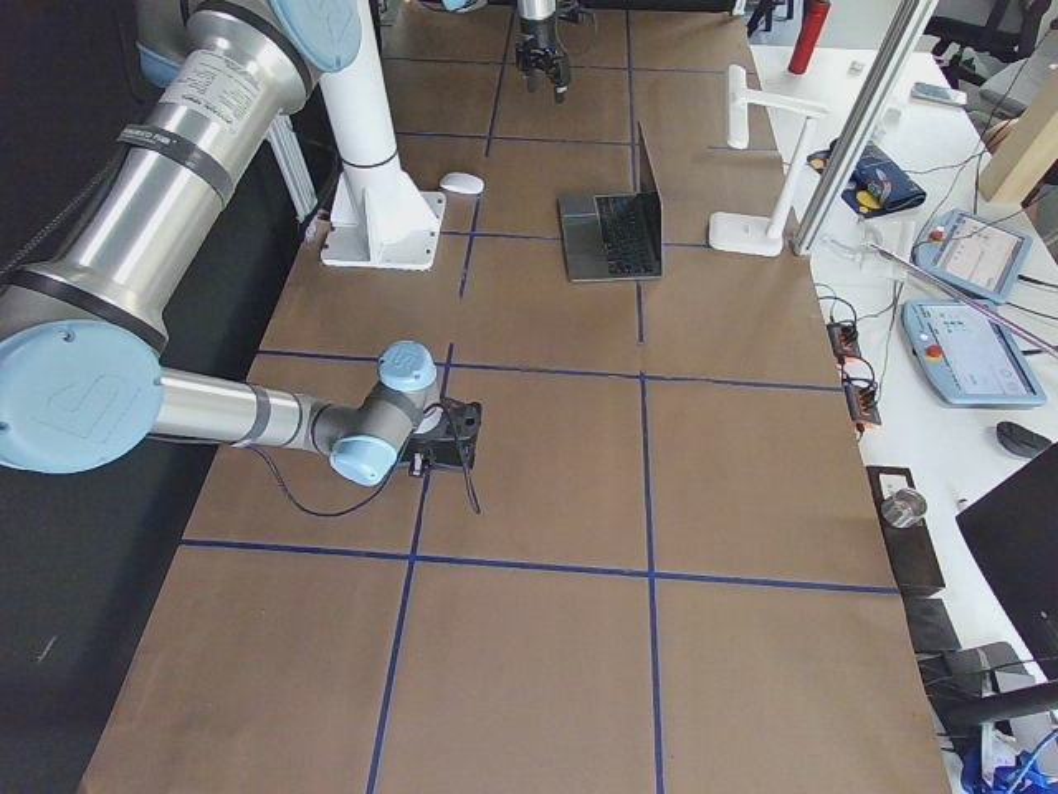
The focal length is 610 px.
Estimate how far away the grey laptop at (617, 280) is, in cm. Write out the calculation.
Edges: (572, 282), (662, 277)
Actual size ≈ 20.5 cm
Size in the image = sqrt((662 - 572)^2 + (282 - 277)^2) = 90 px
Distance = focal length * actual size / size in the image = 610 * 20.5 / 90 = 138.9 cm
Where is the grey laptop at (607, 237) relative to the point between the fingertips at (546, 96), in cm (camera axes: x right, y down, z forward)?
15.0, 29.1, 9.7
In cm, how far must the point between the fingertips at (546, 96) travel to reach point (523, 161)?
29.4
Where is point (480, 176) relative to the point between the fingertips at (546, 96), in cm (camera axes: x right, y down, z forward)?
-16.6, 10.1, 22.1
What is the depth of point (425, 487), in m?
1.096
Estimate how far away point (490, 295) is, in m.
1.364
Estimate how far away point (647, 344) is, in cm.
128.4
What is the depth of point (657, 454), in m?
1.136
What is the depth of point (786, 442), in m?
1.151
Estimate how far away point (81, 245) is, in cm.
47.5
